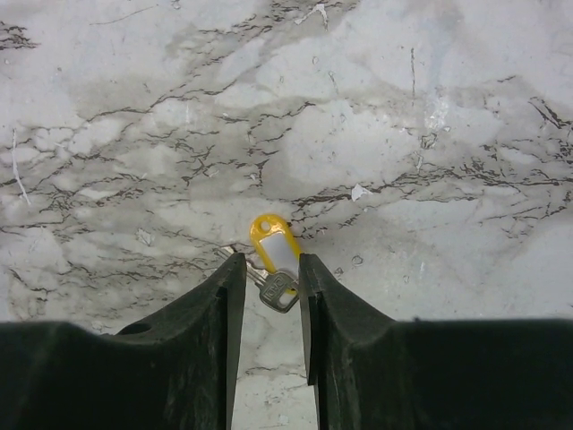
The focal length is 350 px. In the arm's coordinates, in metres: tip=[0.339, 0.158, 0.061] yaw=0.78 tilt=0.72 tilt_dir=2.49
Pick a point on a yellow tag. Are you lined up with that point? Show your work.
Yellow tag: at (273, 241)
Going straight down, the gripper lands at: (284, 236)
Error right in the picture ≈ -0.006 m
Error up in the picture ≈ -0.004 m
Picture right, in the arm's axes = (cos(yaw), sin(yaw)) = (cos(0.78), sin(0.78)) = (0.711, 0.703)
Picture up, in the arm's axes = (-sin(yaw), cos(yaw)) = (-0.703, 0.711)
Move = error right × picture right + error up × picture up = -0.006 × (0.711, 0.703) + (-0.004) × (-0.703, 0.711) = (-0.001, -0.007) m
Target = tip + move = (0.339, 0.158) + (-0.001, -0.007) = (0.338, 0.151) m
Distance to move = √((-0.001)² + (-0.007)²) = 0.007 m
Lined up (within 0.02 m)? 0.007 < 0.02, so yes
